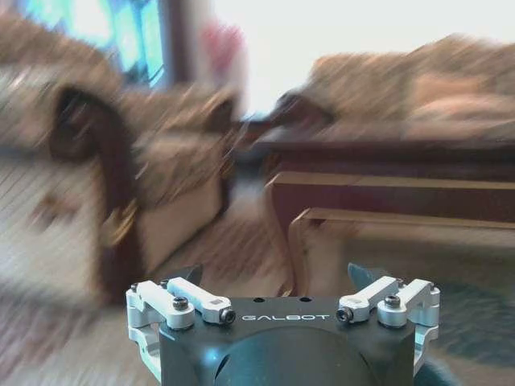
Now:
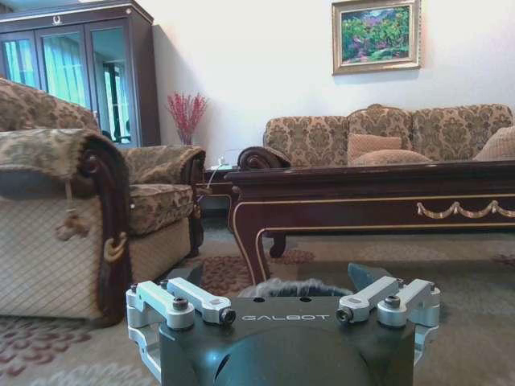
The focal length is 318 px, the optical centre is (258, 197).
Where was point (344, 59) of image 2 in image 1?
out of view
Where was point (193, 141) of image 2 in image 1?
[226, 81]
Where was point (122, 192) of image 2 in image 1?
[123, 160]
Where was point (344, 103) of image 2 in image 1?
[411, 33]
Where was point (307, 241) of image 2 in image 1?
hidden
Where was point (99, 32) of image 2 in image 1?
out of view
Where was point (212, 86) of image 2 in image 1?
[250, 12]
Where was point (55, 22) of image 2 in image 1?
out of view
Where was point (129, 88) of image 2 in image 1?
[155, 17]
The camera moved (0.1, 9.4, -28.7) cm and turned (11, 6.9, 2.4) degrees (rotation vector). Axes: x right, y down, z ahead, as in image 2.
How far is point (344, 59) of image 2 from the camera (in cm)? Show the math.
Match in image 1: out of view, so can't triangulate
Depth ≈ 303.3 cm
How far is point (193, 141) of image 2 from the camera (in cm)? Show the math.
Match in image 1: (226, 81)
Lens distortion: small
Corrected for the turn = (226, 81) rotated by (-11, -6.9, -2.4) degrees = (186, 147)
Shift in x = 186 - 193 = -7 px, too small to triangulate
Depth ≈ 326.4 cm
